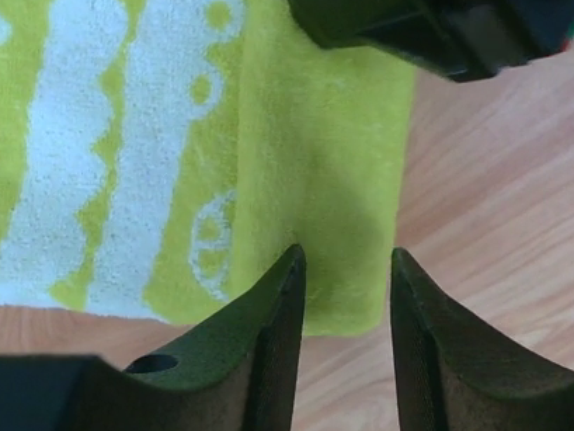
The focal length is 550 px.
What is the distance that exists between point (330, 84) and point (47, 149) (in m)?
0.084

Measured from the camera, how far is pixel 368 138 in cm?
15.2

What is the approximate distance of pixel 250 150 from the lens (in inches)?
6.06

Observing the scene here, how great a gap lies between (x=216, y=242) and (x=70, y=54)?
0.217ft

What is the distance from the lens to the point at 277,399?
95mm

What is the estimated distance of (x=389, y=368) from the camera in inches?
7.35

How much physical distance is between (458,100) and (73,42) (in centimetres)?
11.1

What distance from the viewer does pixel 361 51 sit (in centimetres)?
14.5

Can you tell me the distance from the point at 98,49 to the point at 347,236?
87 mm

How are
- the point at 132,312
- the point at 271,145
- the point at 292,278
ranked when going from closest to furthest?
the point at 292,278 → the point at 271,145 → the point at 132,312

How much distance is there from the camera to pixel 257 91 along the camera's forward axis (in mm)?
149

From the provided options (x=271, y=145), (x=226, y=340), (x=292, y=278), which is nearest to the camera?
(x=226, y=340)

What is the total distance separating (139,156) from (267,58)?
0.047 metres

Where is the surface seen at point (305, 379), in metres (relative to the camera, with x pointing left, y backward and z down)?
(-0.007, -0.191, 0.056)

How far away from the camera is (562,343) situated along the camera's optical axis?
0.177 m

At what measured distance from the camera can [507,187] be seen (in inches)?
6.49

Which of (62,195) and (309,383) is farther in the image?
(309,383)

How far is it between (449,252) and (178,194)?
0.282ft

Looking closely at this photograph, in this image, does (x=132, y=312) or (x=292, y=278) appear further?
(x=132, y=312)

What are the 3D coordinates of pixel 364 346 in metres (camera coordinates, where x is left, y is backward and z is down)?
(-0.026, -0.185, 0.044)

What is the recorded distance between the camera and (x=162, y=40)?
6.03 inches

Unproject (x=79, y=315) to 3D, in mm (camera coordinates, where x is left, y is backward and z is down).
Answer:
(69, -195, 33)

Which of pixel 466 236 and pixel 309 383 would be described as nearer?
pixel 466 236
